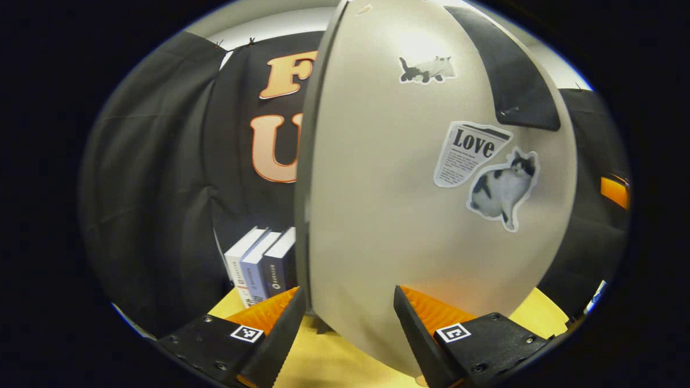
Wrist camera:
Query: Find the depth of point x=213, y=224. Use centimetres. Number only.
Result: 67.9
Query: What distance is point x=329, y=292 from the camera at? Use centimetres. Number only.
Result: 22.1
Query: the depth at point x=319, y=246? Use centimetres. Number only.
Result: 22.4
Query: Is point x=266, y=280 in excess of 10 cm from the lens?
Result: Yes
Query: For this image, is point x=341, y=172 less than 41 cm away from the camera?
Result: Yes
